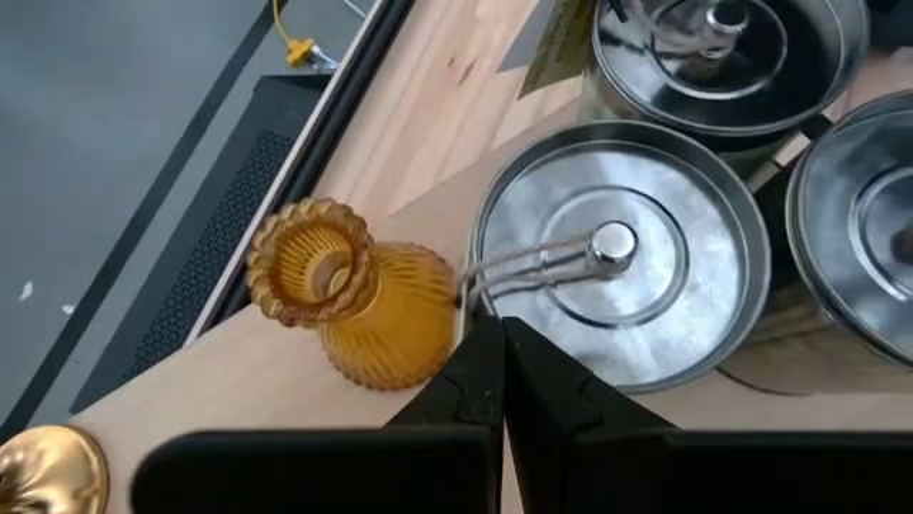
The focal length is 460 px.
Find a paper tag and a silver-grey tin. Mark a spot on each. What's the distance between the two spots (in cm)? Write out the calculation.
Paper tag: at (562, 50), depth ≈ 16.6 cm
Silver-grey tin: at (651, 323), depth ≈ 11.9 cm
Offset in the image plane ≈ 9.3 cm
Depth offset = 16.6 − 11.9 = 4.7 cm
Total distance = √(offset in the image plane² + depth offset²) = √(9.3² + 4.7²) = 10.4 cm
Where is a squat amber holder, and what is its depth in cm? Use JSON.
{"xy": [357, 287], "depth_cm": 13.4}
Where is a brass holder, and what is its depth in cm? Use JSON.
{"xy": [52, 459], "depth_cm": 20.7}
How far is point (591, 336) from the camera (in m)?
0.120
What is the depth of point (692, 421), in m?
0.187
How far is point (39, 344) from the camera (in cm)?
133.6
